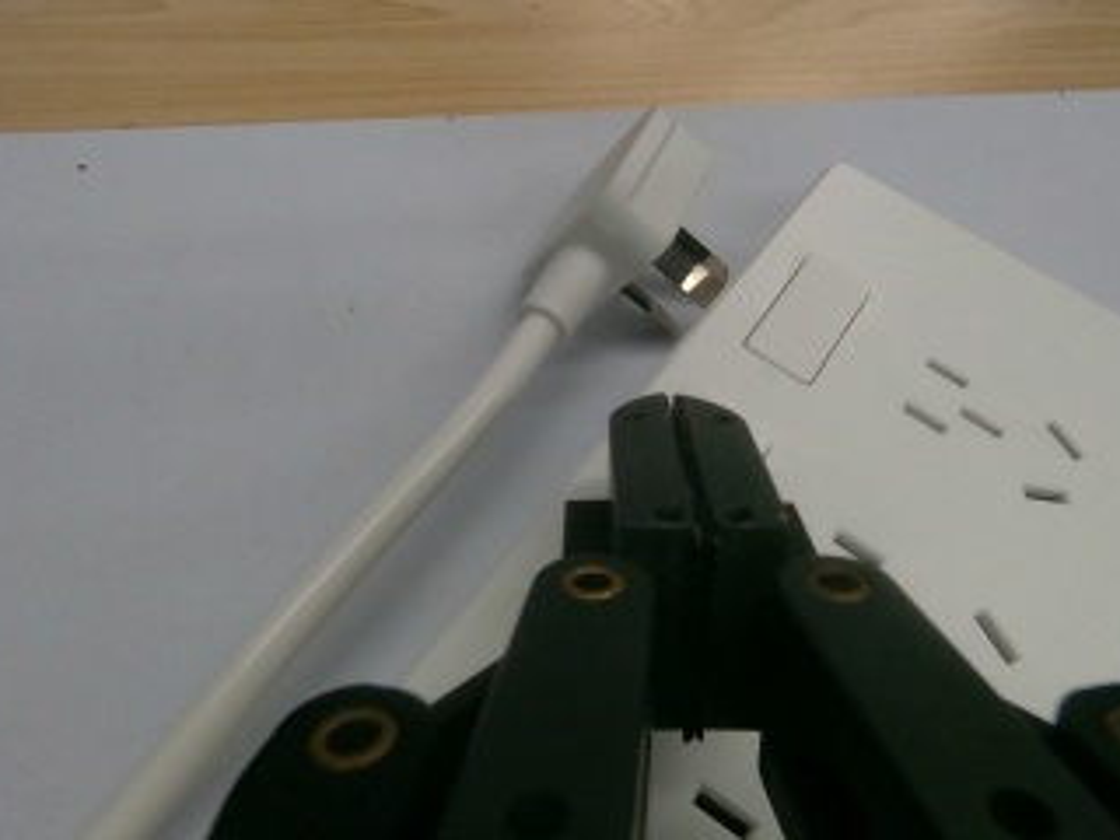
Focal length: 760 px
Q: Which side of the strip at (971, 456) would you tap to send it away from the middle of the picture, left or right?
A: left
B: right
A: A: left
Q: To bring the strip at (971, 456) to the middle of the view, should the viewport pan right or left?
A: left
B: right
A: B: right
